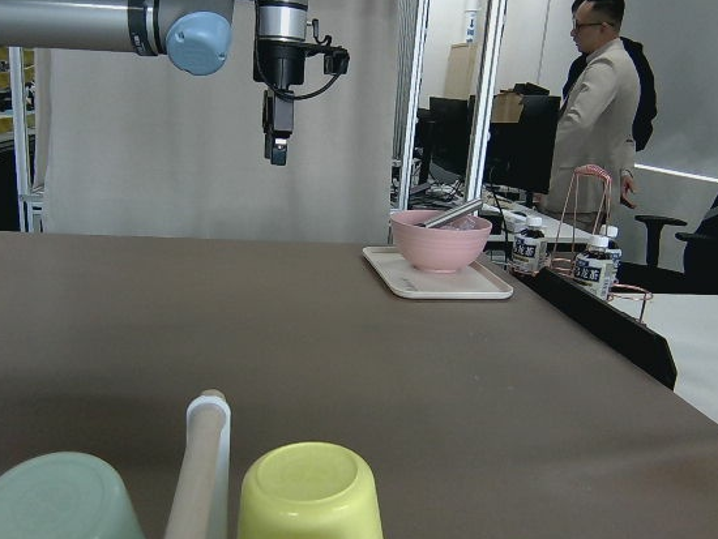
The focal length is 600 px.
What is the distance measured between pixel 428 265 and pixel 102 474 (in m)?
0.925

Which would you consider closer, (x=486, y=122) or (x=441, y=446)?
(x=441, y=446)

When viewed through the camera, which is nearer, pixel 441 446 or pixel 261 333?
pixel 441 446

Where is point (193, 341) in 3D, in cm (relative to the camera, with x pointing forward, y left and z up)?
(77.7, 21.4, -9.3)

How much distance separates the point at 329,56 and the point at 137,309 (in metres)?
0.455

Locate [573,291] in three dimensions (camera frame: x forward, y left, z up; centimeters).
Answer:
(97.6, -34.3, -3.5)

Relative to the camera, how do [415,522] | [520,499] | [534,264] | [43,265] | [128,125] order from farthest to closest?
[128,125] > [534,264] > [43,265] > [520,499] > [415,522]

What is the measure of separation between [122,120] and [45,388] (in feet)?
4.256

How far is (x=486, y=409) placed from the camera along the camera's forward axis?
664 mm

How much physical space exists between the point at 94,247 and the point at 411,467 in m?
0.866

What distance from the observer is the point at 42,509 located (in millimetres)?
226

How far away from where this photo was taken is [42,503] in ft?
0.747

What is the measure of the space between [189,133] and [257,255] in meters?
0.763

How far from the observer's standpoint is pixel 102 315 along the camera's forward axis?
83.6 cm

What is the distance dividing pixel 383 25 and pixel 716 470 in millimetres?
1573

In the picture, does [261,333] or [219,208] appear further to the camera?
[219,208]

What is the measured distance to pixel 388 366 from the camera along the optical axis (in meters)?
0.748

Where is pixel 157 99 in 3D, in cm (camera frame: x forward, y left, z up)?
(174.6, 59.2, 49.8)

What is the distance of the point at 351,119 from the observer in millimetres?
1867

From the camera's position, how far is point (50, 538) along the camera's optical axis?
0.217m

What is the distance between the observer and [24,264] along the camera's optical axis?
3.380 feet

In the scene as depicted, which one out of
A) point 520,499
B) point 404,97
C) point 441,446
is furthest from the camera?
point 404,97

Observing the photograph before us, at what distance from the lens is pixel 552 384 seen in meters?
0.735
